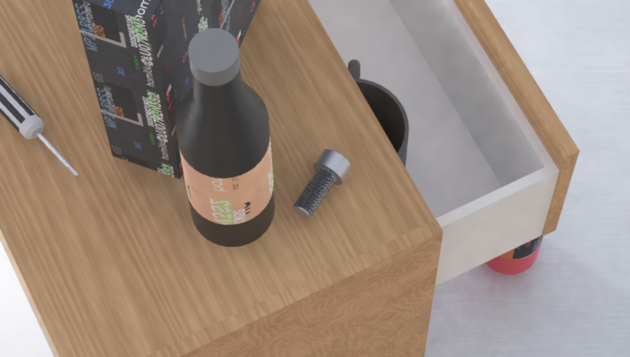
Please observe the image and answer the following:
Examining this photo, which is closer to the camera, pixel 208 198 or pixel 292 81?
pixel 208 198

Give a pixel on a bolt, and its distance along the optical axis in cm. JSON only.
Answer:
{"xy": [322, 181], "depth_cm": 122.5}

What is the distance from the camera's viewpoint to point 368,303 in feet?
4.219

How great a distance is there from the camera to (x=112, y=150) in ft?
4.088

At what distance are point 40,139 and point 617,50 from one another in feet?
2.657

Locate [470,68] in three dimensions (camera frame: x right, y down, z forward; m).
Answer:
(0.122, -0.086, 1.362)

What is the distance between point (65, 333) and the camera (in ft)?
3.934

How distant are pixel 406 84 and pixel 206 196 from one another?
35.3 cm

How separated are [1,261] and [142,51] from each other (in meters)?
0.730

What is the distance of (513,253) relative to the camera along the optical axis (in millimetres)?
1703

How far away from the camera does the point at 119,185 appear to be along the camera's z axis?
124.6cm

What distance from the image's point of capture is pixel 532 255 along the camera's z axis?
172.4cm

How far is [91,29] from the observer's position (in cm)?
108.2

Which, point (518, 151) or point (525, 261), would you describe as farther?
point (525, 261)

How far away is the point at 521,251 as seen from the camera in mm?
1697

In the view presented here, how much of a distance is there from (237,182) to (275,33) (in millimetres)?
202

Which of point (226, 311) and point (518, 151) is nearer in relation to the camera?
point (226, 311)

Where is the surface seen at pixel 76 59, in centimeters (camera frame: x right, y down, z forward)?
(-17.7, -8.8, 128.9)
